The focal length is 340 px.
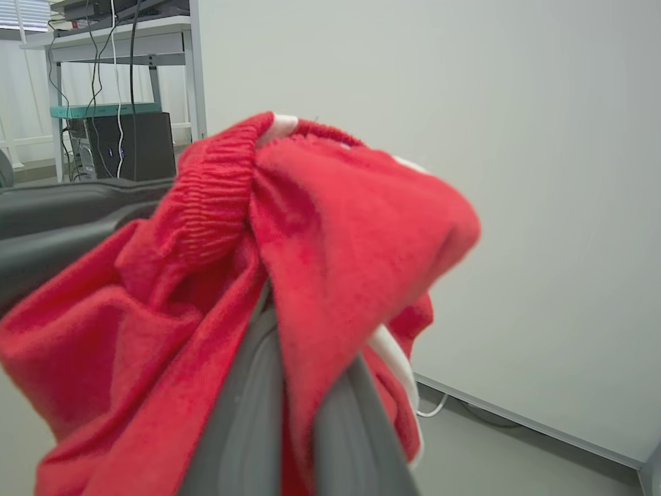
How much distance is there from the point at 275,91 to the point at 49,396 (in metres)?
0.665

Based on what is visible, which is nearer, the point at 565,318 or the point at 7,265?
the point at 7,265

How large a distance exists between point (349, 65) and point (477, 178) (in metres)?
0.280

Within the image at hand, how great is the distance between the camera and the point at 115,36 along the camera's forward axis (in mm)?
968

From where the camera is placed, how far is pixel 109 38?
3.218 ft

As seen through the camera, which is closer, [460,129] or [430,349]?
[460,129]

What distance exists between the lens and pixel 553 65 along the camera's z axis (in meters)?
0.449

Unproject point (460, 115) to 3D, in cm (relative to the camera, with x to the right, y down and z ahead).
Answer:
(19.5, -19.9, 51.9)

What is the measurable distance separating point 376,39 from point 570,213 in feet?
1.278

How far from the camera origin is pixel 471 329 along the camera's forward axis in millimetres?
632

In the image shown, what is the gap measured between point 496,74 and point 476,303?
1.196ft

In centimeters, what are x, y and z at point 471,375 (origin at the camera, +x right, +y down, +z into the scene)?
(26.7, 24.3, 66.5)

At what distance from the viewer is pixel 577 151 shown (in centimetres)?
47.1

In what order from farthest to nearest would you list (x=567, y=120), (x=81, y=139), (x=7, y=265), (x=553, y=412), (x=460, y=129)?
(x=81, y=139), (x=553, y=412), (x=460, y=129), (x=567, y=120), (x=7, y=265)

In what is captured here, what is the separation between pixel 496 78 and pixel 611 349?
0.444 meters

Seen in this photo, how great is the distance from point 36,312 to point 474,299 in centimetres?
63.0

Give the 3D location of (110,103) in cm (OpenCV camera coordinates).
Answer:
(-112.7, -74.1, 160.3)

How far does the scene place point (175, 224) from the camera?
0.080 metres

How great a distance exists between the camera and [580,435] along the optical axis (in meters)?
0.606

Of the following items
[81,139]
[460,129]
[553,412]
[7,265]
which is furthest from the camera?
[81,139]

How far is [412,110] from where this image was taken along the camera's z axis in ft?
1.796

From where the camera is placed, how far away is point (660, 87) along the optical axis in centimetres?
40.9

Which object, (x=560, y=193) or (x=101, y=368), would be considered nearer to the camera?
(x=101, y=368)
